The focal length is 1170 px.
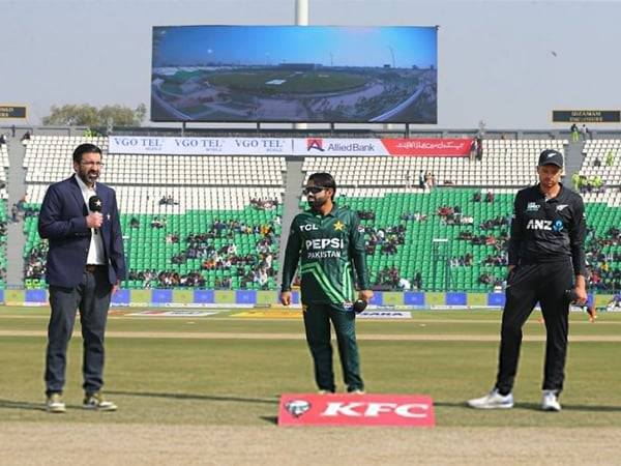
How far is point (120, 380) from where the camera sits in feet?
41.1

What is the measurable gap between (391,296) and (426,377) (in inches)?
1236

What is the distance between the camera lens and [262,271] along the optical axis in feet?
170

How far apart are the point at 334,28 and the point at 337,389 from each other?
4847 cm

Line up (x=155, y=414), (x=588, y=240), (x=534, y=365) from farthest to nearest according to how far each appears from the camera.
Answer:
1. (x=588, y=240)
2. (x=534, y=365)
3. (x=155, y=414)

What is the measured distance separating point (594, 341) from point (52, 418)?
44.3ft

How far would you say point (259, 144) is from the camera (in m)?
59.1

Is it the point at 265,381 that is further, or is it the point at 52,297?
the point at 265,381

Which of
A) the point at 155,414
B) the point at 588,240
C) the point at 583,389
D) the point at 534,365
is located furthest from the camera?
the point at 588,240

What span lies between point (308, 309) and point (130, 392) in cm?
201

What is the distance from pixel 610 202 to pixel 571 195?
4756cm

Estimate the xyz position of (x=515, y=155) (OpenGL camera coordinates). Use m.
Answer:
(10.67, 4.01, -60.66)

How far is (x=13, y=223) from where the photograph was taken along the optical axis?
55281 millimetres

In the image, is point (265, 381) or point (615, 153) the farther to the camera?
point (615, 153)

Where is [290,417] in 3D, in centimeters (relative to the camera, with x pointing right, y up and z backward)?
(-16, -142, -899)

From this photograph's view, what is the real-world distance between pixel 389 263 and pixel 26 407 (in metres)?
43.0

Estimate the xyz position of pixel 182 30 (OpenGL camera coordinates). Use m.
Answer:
(-6.43, 10.18, -58.72)

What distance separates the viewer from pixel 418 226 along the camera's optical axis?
55.4 metres

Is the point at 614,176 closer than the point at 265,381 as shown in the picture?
No

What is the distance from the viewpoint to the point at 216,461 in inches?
295

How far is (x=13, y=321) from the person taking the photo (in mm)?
28781

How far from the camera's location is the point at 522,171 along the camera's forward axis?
59.5 m

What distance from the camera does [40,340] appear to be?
65.9 feet
